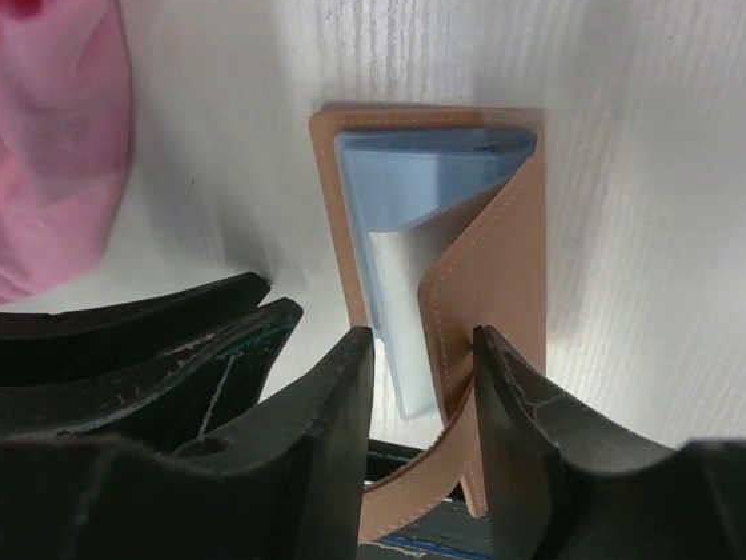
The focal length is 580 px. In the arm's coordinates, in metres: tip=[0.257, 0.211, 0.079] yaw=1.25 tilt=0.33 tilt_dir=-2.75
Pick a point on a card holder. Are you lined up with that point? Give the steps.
Card holder: at (432, 170)
Spot straight below the gripper: (456, 232)
Offset right in the picture ≈ -0.010 m
Offset up in the picture ≈ 0.016 m
Picture right, in the arm's axes = (cos(yaw), sin(yaw)) = (cos(1.25), sin(1.25)) = (0.315, 0.949)
Picture up, in the arm's axes = (-sin(yaw), cos(yaw)) = (-0.949, 0.315)
Move = offset right · picture right + offset up · picture up = -0.010 · (0.315, 0.949) + 0.016 · (-0.949, 0.315) = (-0.018, -0.004) m
New position = tip + move = (0.257, 0.211) + (-0.018, -0.004) = (0.239, 0.207) m
Length of the move = √((-0.018)² + (-0.004)²) = 0.018 m
Lined up (within 0.02 m)? 0.018 < 0.02, so yes
